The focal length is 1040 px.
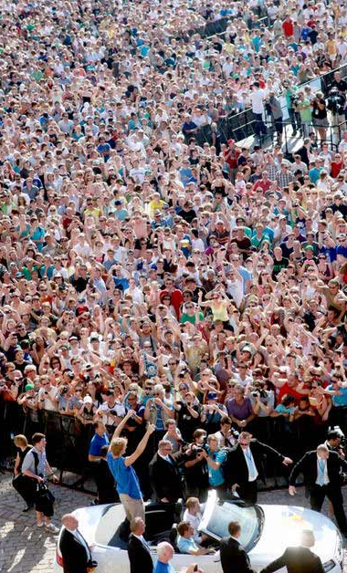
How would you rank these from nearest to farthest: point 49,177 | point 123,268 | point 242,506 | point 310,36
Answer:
point 242,506 < point 123,268 < point 49,177 < point 310,36

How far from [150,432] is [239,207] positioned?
7.62 metres

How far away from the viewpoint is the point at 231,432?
12.8 meters

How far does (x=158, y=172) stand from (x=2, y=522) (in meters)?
9.82

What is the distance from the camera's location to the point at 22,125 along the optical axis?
24867 mm

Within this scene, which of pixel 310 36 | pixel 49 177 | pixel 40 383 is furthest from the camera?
pixel 310 36

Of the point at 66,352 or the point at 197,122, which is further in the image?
the point at 197,122

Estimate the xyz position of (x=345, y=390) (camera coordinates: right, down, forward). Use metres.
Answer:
(2.18, 1.31, 13.19)

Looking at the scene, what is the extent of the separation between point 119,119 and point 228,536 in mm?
15338

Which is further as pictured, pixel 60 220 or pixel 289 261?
pixel 60 220

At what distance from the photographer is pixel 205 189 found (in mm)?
20082

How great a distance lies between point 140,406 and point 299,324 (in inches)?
101

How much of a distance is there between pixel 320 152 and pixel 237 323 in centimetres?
714

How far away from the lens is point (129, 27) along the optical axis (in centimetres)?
3242

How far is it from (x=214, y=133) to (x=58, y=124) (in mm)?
3795

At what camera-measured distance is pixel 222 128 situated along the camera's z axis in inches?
972

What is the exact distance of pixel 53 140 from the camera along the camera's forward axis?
2383cm

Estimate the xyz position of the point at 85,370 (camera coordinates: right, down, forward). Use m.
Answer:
(-1.23, 1.18, 14.53)

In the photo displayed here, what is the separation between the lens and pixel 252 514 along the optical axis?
37.8 ft

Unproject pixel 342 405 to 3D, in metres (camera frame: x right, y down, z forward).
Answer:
(2.13, 1.50, 13.14)

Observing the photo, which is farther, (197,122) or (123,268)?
(197,122)

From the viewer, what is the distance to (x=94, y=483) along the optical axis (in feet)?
46.1

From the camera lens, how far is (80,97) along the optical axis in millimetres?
26273
